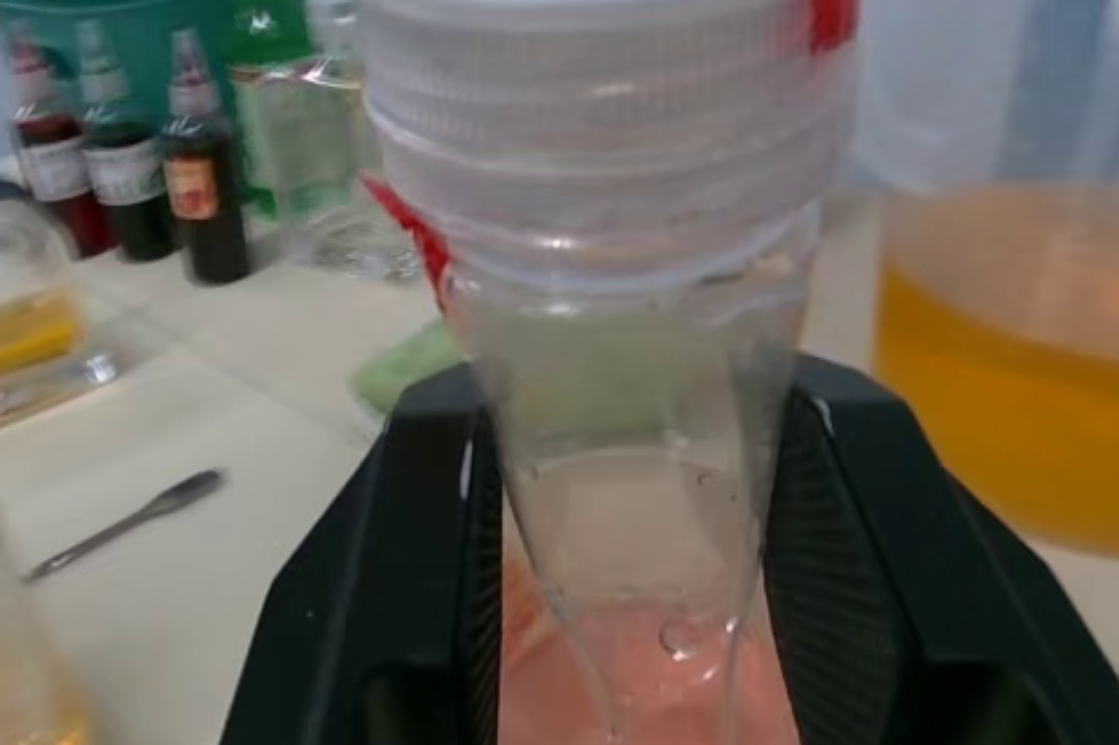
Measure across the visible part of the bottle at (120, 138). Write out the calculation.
Real size ≈ 13.8 cm
Opposite edges: (104, 33), (139, 261)
Apparent size = √((139 - 104)² + (261 - 33)²) = 231 px
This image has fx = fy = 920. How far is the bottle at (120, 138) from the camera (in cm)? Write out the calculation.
Distance = focal length × real size / apparent size = 920 × 13.8 / 231 = 55.0 cm
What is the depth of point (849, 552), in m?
0.07
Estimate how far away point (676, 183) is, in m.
0.06
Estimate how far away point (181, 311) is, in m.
0.52
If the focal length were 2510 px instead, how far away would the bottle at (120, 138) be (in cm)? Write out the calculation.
Distance = focal length × real size / apparent size = 2510 × 13.8 / 231 = 149.9 cm
